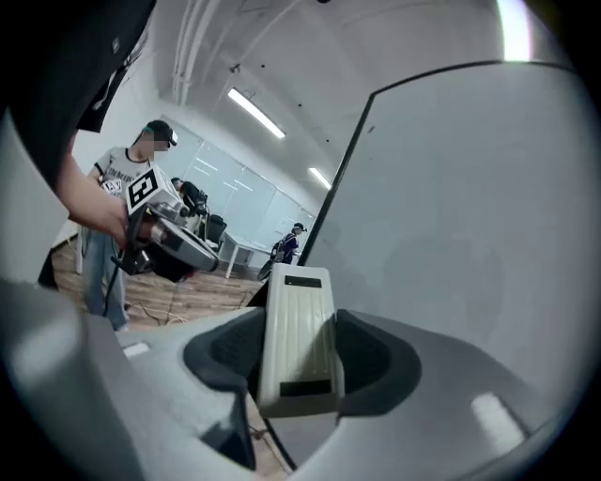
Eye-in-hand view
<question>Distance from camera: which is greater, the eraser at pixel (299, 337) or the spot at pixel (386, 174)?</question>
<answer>the spot at pixel (386, 174)</answer>
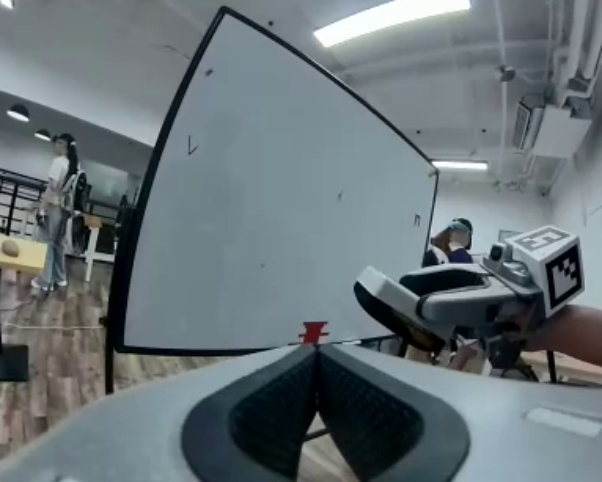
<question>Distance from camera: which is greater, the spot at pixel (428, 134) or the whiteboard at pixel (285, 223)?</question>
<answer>the spot at pixel (428, 134)</answer>
